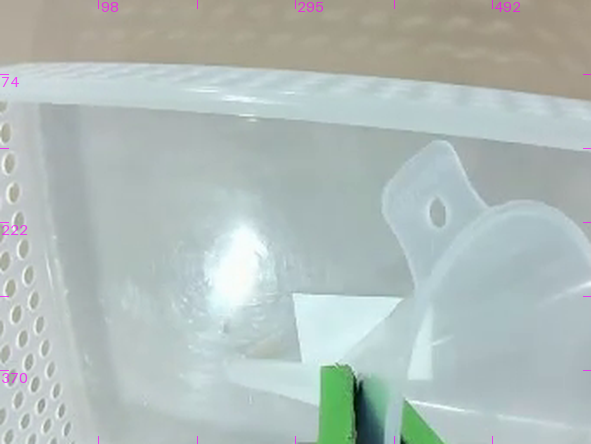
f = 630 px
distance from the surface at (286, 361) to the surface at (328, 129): 9.5 centimetres.
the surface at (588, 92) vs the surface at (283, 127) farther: The surface at (283, 127).
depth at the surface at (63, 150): 23.5 centimetres.
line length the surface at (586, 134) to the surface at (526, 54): 7.7 centimetres.
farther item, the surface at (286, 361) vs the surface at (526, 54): The surface at (286, 361).
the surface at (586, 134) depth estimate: 10.8 centimetres.
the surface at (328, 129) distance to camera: 20.2 centimetres.
